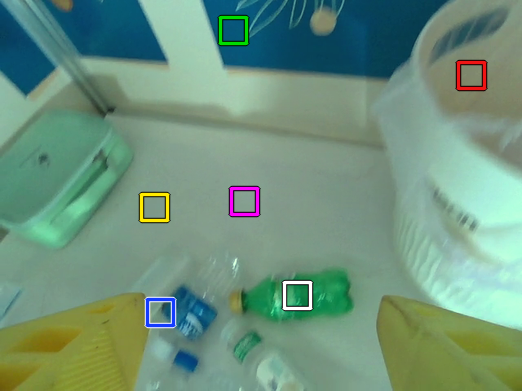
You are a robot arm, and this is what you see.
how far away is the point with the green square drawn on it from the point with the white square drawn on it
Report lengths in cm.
About 41.3cm.
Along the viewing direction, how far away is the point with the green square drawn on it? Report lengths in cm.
About 50.7cm.
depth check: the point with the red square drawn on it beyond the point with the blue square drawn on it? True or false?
False.
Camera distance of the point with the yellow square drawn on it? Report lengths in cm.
About 59.8cm.
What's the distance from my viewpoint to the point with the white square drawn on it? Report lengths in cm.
About 39.9cm.
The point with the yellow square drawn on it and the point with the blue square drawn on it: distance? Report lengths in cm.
About 20.0cm.
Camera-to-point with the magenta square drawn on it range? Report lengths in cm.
About 56.7cm.
